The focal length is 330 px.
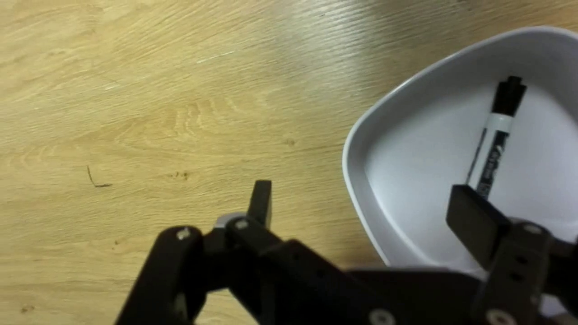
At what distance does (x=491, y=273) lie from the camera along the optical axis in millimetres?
87

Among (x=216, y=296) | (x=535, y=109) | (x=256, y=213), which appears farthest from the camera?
(x=216, y=296)

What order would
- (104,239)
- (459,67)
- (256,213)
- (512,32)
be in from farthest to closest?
(104,239), (459,67), (512,32), (256,213)

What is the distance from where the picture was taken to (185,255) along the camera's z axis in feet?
0.331

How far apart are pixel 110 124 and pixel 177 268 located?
35.1cm

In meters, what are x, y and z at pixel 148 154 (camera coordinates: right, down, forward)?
(-0.163, -0.010, 0.377)

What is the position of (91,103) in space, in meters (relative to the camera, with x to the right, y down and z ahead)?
(-0.236, -0.071, 0.391)

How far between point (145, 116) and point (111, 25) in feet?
0.347

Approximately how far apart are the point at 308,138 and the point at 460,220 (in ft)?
0.611

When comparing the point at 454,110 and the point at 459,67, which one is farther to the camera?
the point at 454,110

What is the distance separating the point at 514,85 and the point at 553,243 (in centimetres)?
18.6

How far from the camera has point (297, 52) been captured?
0.307 m

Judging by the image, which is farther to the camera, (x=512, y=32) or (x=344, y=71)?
(x=344, y=71)

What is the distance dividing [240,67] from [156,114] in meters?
0.113

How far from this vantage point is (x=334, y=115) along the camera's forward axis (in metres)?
0.306

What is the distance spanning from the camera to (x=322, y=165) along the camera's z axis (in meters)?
0.317

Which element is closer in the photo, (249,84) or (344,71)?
(344,71)

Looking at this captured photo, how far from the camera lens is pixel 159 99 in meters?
0.361

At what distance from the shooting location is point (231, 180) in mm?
350

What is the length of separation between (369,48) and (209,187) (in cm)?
21.2

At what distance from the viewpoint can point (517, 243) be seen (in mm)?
102

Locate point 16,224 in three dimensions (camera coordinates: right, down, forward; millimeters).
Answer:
(-387, 85, 467)

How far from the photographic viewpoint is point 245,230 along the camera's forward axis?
0.115m
